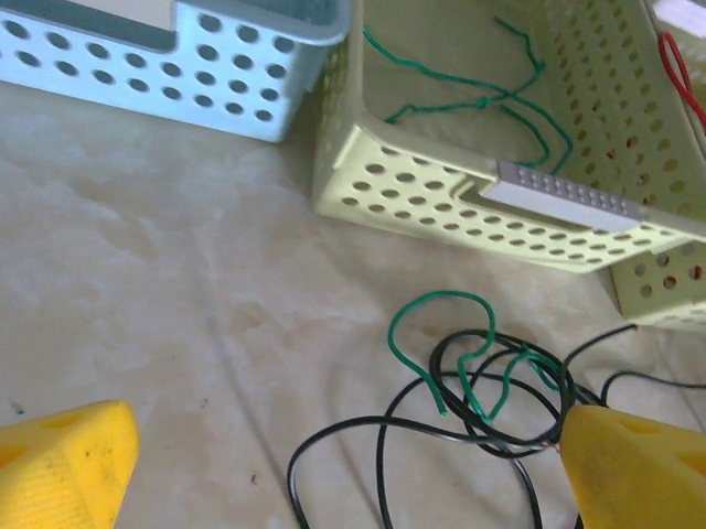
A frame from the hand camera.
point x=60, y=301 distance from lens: 17.6 cm
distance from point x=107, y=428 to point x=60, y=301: 11.7 cm
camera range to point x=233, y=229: 21.5 cm
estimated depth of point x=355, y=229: 24.0 cm
